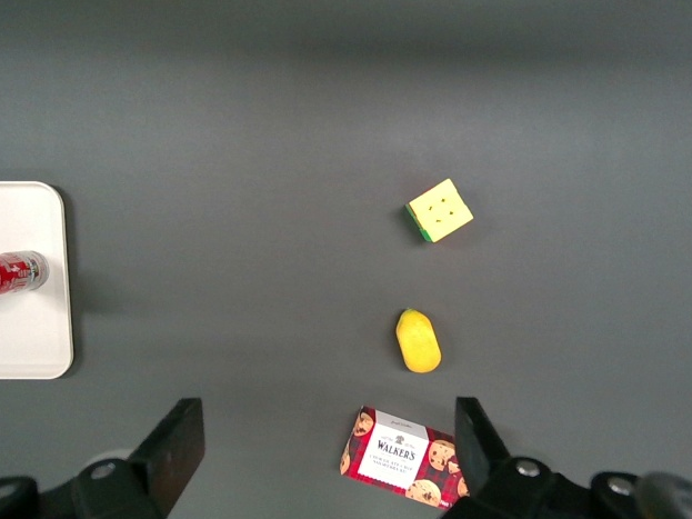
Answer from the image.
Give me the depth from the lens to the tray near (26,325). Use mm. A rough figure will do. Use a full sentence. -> From the look of it, the tray near (26,325) is 587 millimeters from the camera.
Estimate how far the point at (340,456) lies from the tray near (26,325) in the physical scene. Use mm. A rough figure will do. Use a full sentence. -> The 3D distance between the tray near (26,325) and the point at (340,456) comes to 469 millimeters.
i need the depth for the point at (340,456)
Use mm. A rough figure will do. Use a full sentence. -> The point at (340,456) lies at roughly 596 millimeters from the camera.
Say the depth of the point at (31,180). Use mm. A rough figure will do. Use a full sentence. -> In camera coordinates, the point at (31,180) has a depth of 568 millimeters.
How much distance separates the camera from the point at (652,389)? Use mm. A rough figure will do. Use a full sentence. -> From the lens, the point at (652,389) is about 577 millimeters away.
